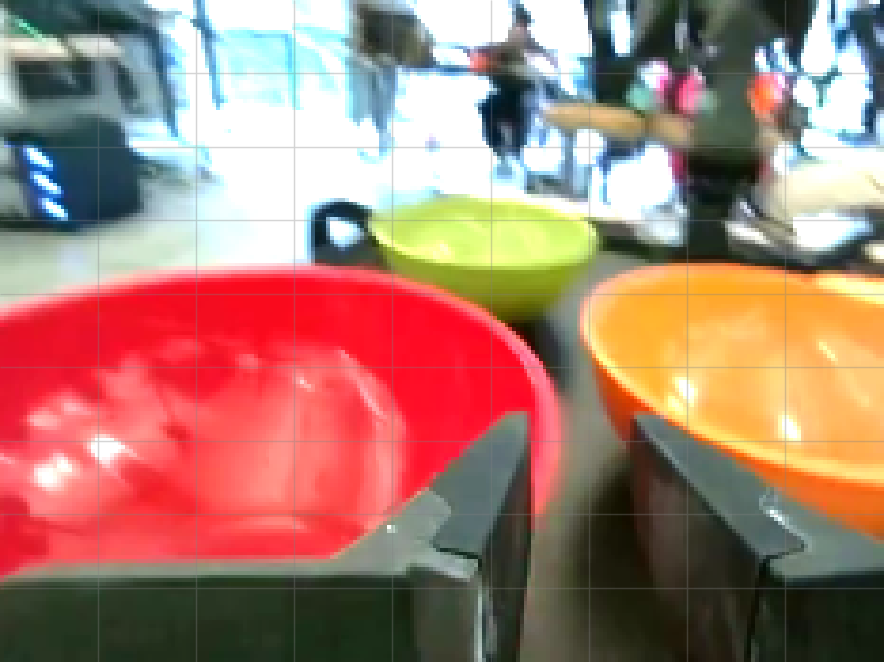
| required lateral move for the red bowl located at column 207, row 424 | left |
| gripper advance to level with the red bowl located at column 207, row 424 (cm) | 17.5 |
